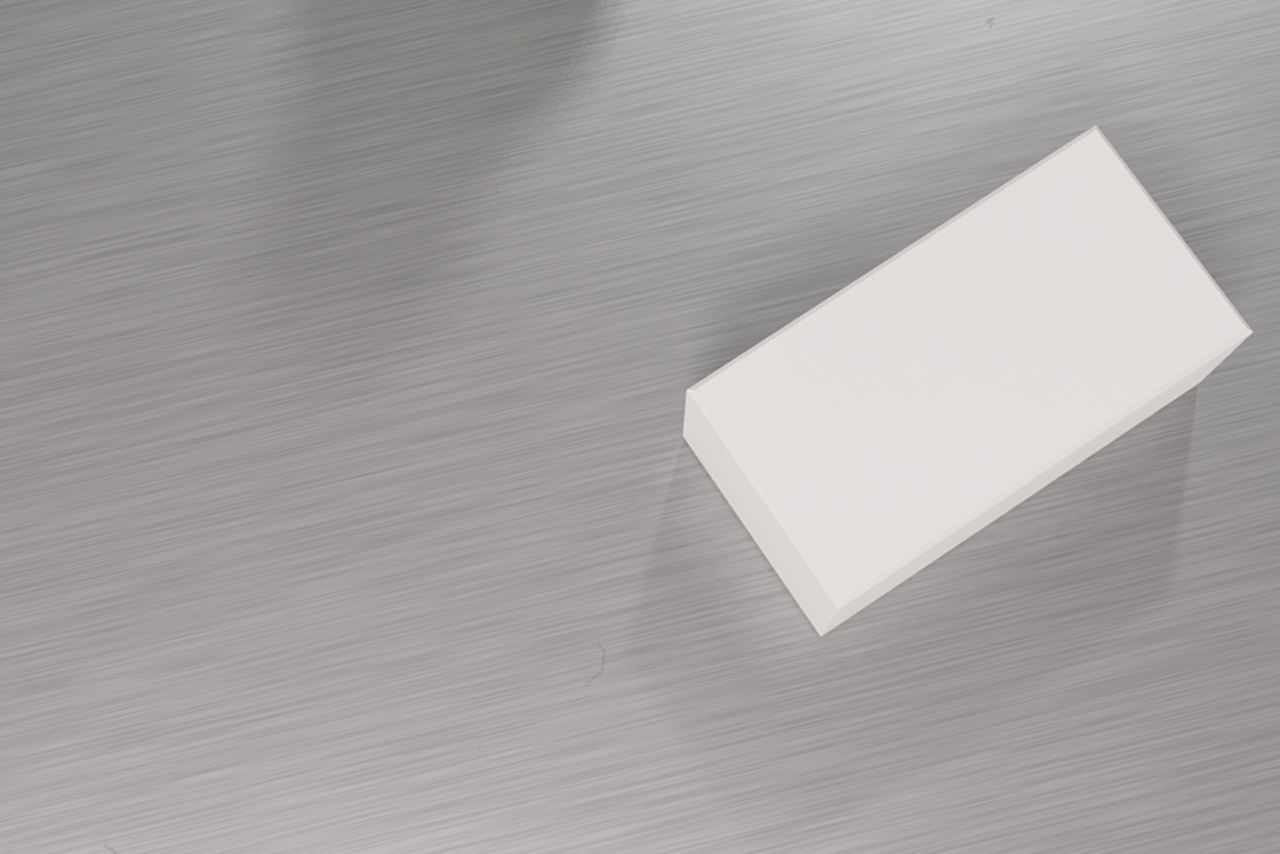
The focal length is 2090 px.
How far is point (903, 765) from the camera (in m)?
0.325
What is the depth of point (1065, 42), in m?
0.352
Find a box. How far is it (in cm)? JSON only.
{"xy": [959, 378], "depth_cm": 30.5}
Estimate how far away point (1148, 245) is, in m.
0.310
